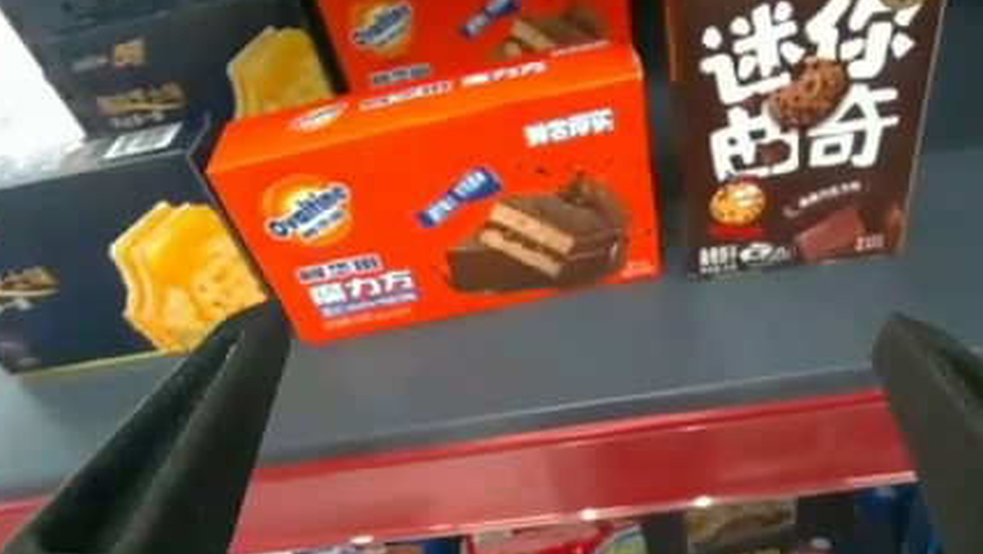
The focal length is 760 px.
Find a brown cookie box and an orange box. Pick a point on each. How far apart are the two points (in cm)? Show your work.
Brown cookie box: at (806, 45), depth ≈ 26.3 cm
Orange box: at (441, 197), depth ≈ 30.7 cm
Gap in the image plane ≈ 13.9 cm
Depth gap = 30.7 - 26.3 = 4.4 cm
Total distance = sqrt(gap in the image plane^2 + depth gap^2) = sqrt(13.9^2 + 4.4^2) = 14.6 cm
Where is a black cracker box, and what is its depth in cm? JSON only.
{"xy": [68, 243], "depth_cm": 33.9}
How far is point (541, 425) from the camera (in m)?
0.306
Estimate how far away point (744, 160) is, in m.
0.296
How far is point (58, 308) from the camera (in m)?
0.370
